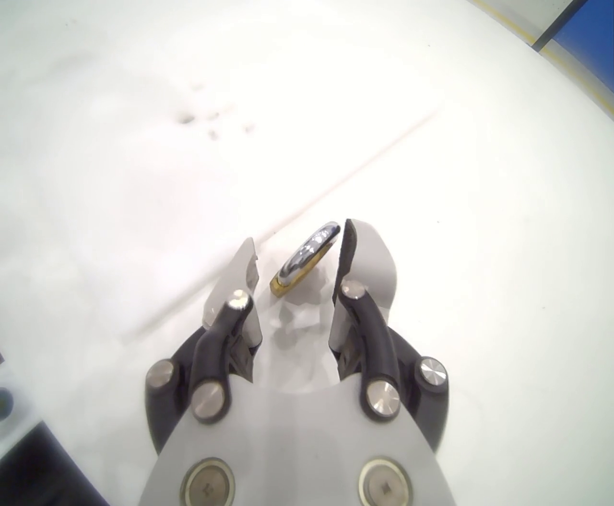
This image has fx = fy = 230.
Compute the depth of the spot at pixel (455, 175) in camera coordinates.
Approximately 0.191 m
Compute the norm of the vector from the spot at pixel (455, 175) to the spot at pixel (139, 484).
Approximately 0.303 m
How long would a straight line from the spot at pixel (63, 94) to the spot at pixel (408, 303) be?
Approximately 0.310 m
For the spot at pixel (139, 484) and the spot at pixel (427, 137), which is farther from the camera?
The spot at pixel (427, 137)
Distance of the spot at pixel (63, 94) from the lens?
Approximately 0.167 m
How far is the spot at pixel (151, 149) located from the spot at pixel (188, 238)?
Approximately 0.075 m
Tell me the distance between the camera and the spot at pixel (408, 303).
Approximately 0.156 m
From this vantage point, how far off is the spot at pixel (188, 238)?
Approximately 0.149 m
